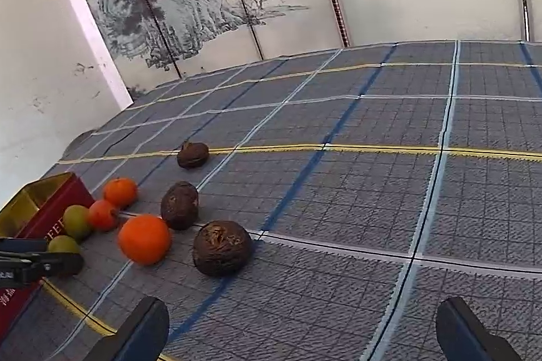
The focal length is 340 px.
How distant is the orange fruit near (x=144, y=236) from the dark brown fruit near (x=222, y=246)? 0.071 m
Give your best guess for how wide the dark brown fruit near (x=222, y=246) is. 0.039 m
